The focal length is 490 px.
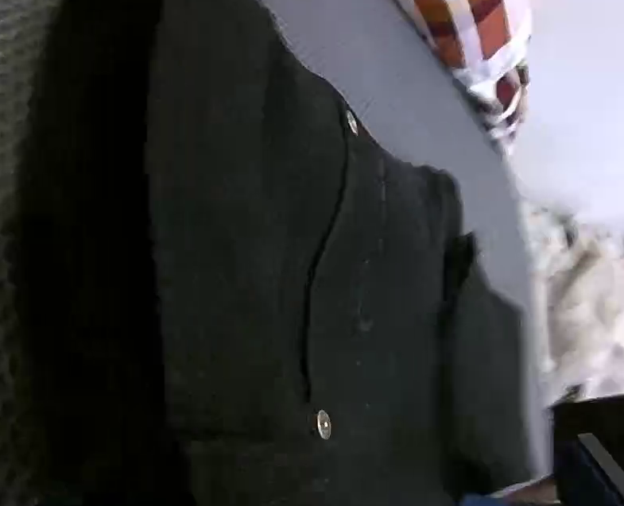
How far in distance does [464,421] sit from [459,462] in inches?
1.15

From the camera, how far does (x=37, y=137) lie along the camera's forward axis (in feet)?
0.389

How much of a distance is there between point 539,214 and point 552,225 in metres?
0.049

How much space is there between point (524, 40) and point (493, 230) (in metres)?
0.278

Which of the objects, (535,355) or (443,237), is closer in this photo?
(443,237)

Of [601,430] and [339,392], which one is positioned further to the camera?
[601,430]

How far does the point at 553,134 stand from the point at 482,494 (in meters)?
0.862

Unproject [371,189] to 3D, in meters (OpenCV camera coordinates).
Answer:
(0.025, -0.027, 0.207)

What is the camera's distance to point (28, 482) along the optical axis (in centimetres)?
9.2

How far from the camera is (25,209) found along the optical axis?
11.2 cm

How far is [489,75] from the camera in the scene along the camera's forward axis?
59.2 cm

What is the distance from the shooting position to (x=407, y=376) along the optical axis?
0.820ft

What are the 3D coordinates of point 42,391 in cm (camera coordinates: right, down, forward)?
(-6.7, 3.2, 10.4)

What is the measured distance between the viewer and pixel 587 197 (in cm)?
116.0

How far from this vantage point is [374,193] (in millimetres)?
210

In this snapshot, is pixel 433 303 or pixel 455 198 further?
pixel 455 198

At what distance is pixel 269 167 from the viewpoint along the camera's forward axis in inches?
5.64

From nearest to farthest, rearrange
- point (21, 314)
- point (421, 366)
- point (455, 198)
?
1. point (21, 314)
2. point (421, 366)
3. point (455, 198)

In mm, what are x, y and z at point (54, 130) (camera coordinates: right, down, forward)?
(-72, -35, 120)

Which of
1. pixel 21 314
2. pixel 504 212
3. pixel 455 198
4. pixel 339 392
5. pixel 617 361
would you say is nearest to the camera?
pixel 21 314

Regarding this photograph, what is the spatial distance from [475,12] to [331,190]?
41.7cm

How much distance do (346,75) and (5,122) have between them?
9.60 inches

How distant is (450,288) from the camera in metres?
0.327
